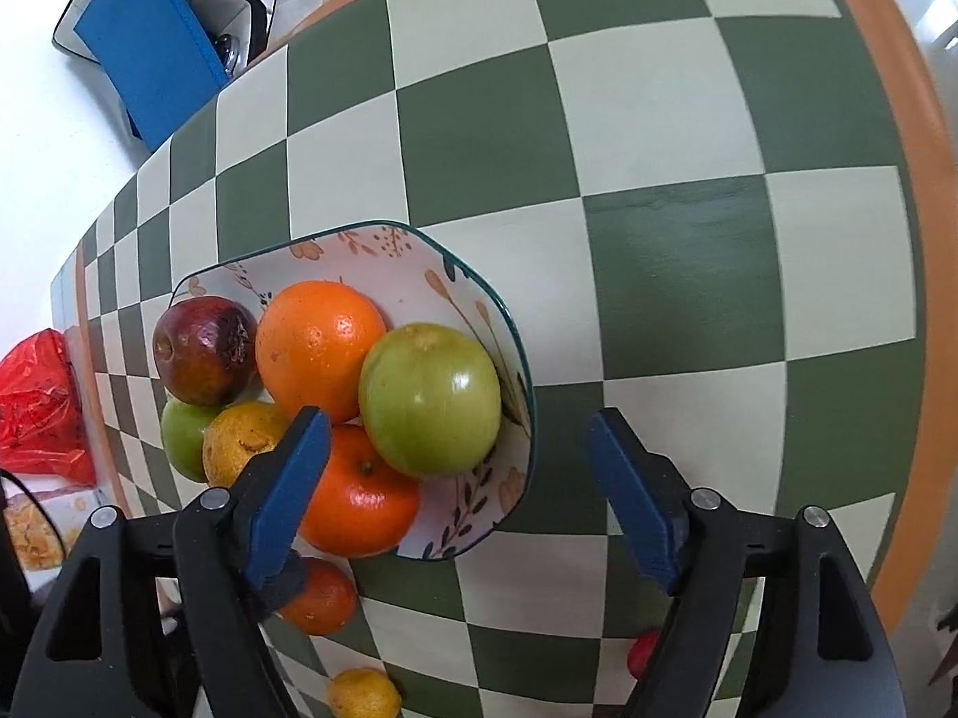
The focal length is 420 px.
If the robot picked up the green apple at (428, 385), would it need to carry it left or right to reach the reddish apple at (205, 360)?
Left
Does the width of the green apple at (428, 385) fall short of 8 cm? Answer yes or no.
Yes
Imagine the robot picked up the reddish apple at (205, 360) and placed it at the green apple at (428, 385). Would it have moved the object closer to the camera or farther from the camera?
Closer
